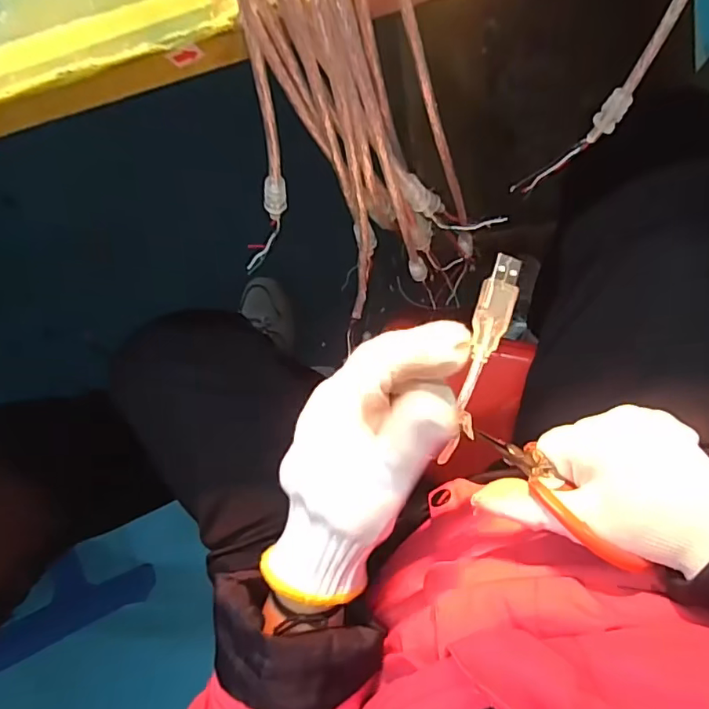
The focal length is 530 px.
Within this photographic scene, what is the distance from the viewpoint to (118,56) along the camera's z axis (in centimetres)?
22.0

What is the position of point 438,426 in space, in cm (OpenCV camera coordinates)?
(3.7, 3.1, 21.2)

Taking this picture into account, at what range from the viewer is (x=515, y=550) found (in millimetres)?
286

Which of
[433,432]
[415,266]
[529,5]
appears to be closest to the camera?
[433,432]

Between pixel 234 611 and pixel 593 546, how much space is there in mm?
183

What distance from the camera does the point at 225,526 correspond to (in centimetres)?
42.6

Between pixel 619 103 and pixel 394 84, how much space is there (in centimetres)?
54.2

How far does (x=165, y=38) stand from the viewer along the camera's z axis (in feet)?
0.710

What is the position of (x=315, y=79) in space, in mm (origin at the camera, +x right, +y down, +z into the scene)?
(-10, -96, 217)

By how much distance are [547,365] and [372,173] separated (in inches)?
9.69

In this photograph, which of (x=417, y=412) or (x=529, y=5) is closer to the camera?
(x=417, y=412)

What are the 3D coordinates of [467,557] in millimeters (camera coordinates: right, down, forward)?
(72, 125, 302)

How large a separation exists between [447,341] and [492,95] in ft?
2.299

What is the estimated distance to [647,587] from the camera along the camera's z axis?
24.7cm

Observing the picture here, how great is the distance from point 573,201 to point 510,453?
0.809ft

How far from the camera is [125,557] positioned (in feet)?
3.293

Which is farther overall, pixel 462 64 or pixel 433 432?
pixel 462 64

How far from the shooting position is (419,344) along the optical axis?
24.8 centimetres

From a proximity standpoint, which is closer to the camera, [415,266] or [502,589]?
[502,589]

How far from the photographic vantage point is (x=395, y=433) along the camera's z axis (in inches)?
8.73

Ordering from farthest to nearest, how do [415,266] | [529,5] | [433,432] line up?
[529,5] → [415,266] → [433,432]

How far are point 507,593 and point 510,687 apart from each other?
0.103 metres

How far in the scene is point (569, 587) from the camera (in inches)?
9.43
